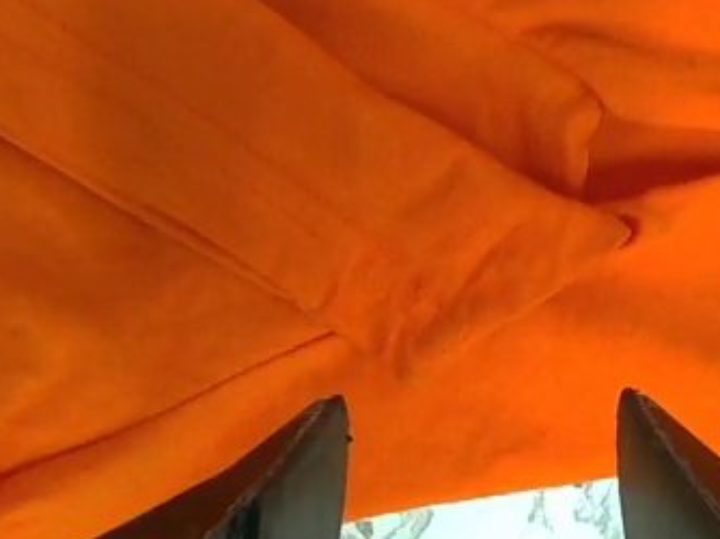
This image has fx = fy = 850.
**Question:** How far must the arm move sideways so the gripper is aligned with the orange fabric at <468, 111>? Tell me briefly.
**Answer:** About 3 millimeters to the left, I think.

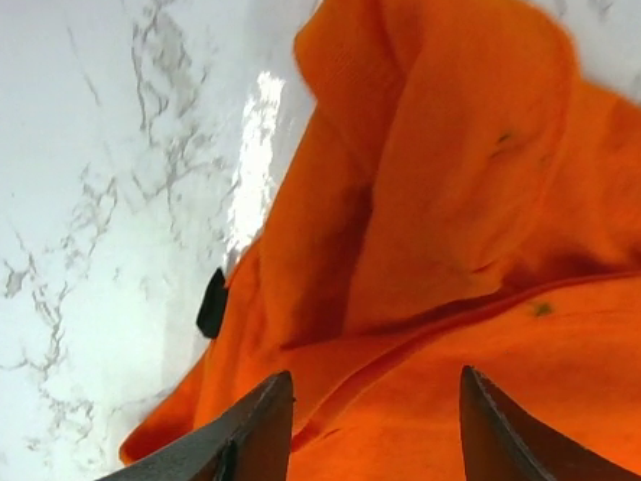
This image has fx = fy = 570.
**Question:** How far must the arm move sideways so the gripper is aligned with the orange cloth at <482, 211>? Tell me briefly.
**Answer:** About 26 millimeters to the right, I think.

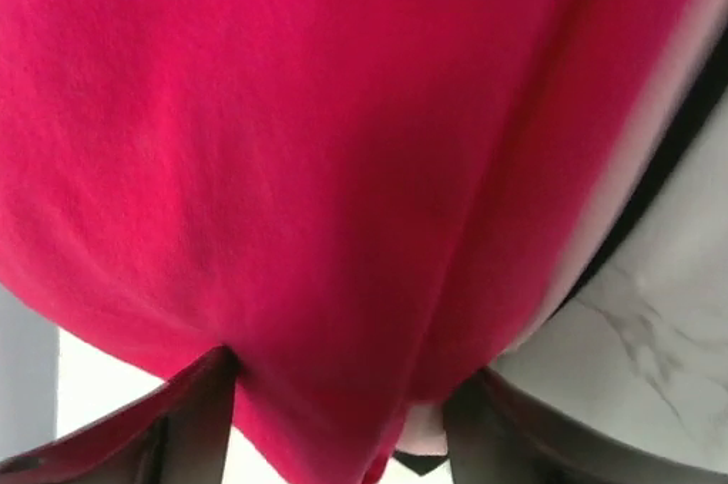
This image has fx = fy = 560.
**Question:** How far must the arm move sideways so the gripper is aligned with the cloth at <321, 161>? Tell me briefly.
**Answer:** About 2 millimeters to the left, I think.

